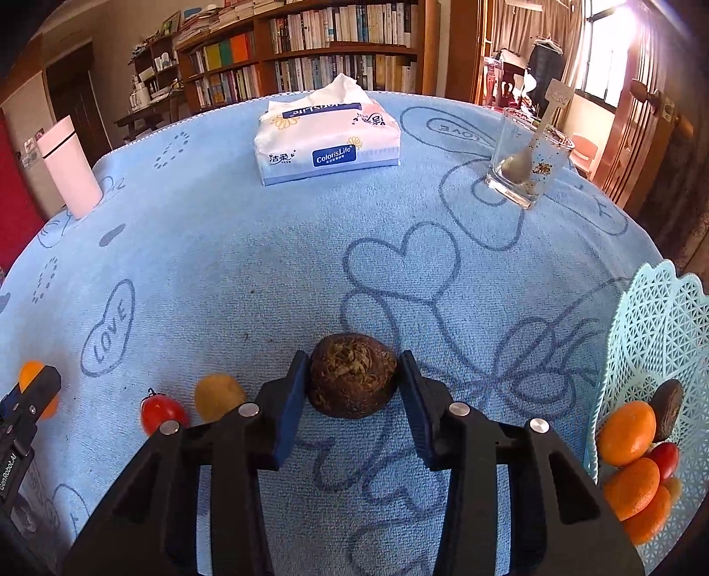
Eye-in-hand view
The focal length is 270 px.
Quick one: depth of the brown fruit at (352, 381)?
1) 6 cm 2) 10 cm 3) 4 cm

2)

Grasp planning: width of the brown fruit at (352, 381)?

4 cm

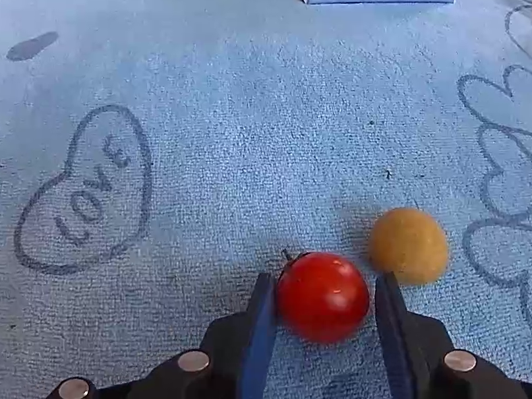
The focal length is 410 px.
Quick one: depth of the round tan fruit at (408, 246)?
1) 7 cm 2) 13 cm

2)

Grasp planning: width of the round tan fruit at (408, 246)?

3 cm

